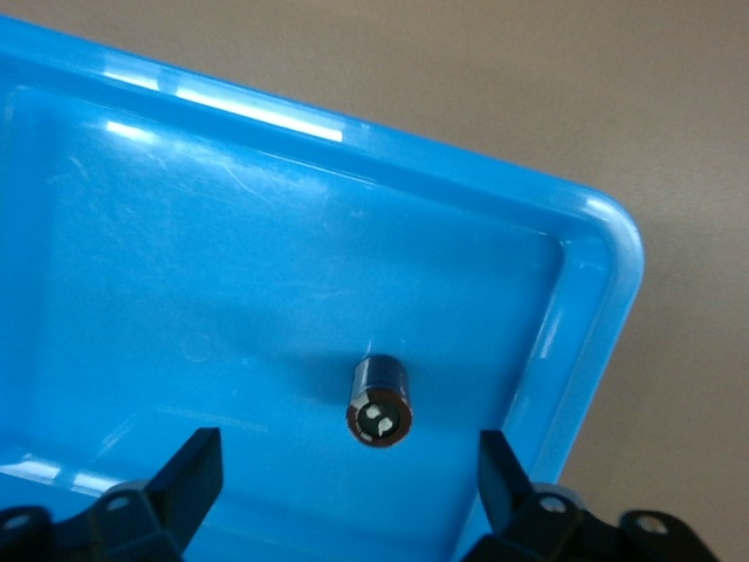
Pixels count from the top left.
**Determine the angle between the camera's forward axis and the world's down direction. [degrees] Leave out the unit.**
12

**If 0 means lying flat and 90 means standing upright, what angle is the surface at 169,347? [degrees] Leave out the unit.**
0

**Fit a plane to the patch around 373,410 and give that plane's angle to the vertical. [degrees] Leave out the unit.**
87

